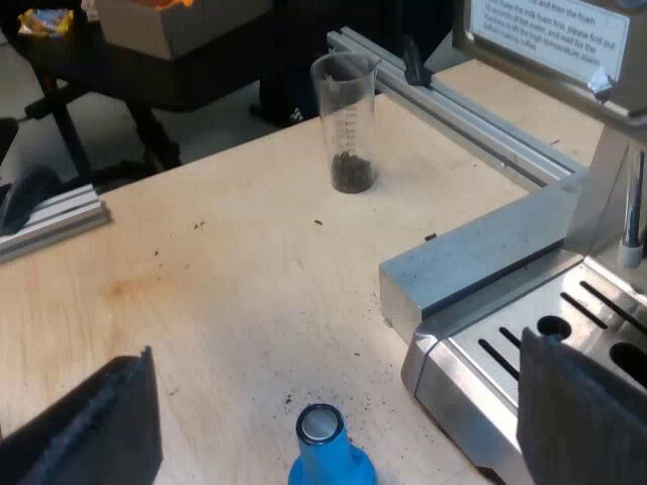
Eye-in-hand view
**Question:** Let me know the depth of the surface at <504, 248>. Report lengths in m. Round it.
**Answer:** 0.42 m.

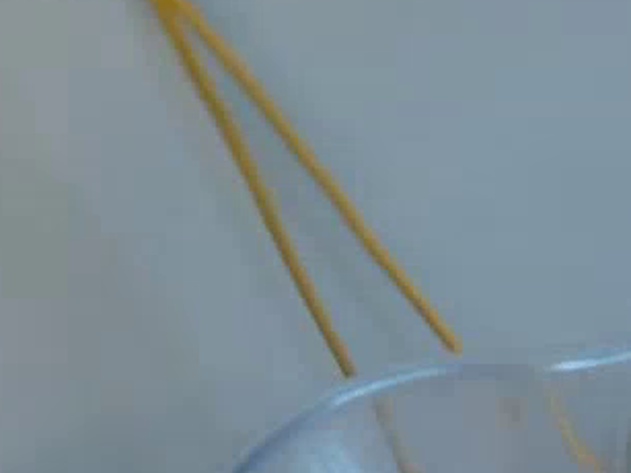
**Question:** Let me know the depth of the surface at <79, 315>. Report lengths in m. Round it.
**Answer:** 1.08 m.

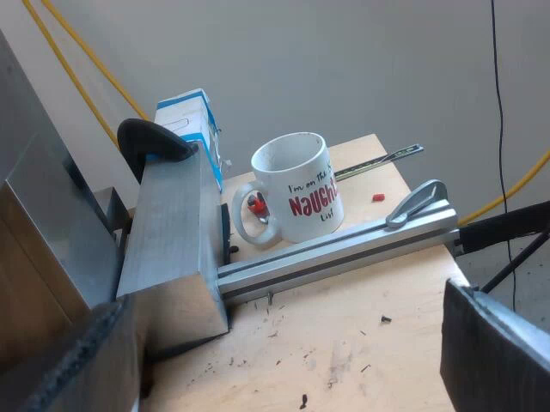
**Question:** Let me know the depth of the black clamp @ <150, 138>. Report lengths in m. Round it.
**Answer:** 0.66 m.

